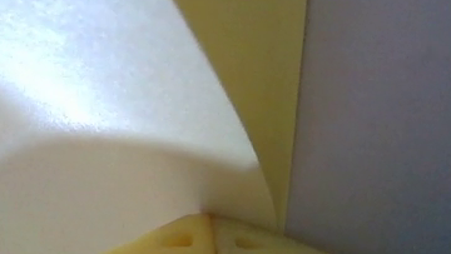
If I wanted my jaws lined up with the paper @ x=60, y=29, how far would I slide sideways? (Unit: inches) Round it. left: 1 inch
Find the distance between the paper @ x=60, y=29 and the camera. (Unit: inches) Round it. 3 inches
